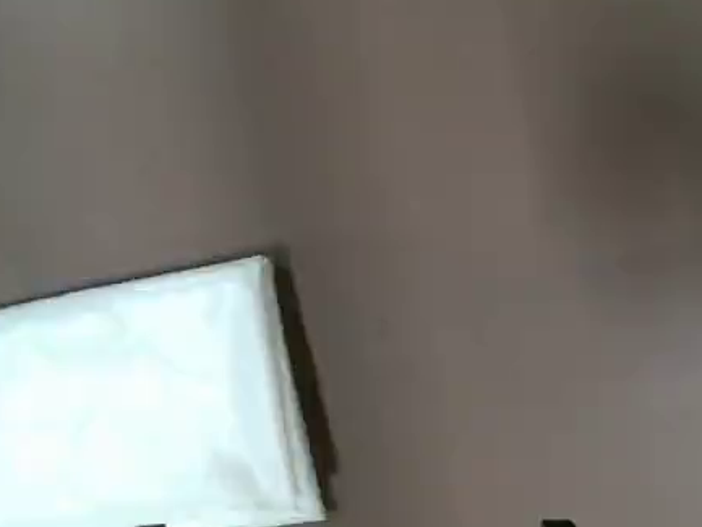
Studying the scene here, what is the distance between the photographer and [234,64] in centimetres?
55.5

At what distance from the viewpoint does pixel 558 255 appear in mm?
510

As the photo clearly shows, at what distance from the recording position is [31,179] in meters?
0.596

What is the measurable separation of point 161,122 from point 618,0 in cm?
39.3

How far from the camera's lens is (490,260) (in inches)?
20.49

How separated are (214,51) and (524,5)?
261 millimetres

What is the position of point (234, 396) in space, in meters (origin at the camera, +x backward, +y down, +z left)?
(-0.557, 0.118, 0.102)

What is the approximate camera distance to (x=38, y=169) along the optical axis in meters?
0.594

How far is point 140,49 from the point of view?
57.0cm

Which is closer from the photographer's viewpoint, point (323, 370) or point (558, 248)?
point (558, 248)

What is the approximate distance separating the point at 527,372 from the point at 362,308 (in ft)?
0.496

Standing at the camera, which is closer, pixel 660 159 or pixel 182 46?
pixel 660 159

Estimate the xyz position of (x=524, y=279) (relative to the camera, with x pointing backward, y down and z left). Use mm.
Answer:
(-516, 14, -145)

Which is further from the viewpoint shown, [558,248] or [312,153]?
[312,153]

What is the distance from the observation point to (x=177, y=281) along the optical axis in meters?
0.563

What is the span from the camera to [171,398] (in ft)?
1.882

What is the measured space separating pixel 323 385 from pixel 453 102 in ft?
0.871

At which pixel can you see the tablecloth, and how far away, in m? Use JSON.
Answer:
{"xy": [86, 417], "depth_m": 0.592}
